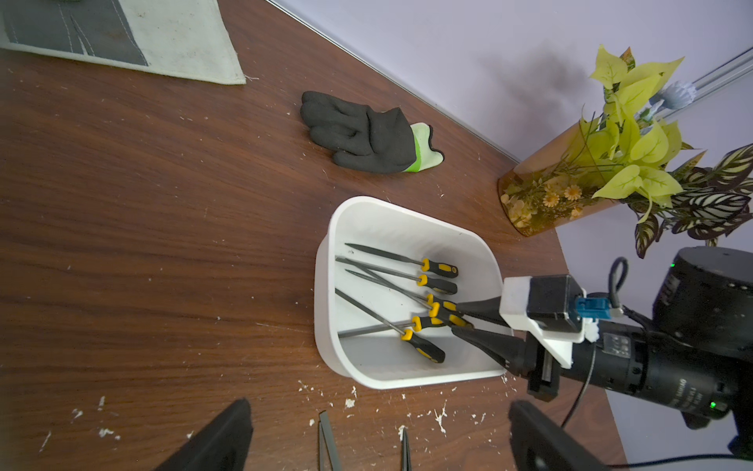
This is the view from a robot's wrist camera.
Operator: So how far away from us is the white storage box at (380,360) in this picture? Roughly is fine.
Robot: 28 centimetres.
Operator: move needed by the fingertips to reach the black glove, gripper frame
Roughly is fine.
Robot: Left by 1 centimetre, up by 6 centimetres, forward by 34 centimetres.
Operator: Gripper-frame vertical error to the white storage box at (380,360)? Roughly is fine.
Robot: For the arm to point straight at the white storage box at (380,360), its up/down shift in the gripper's own frame is 13 centimetres down.
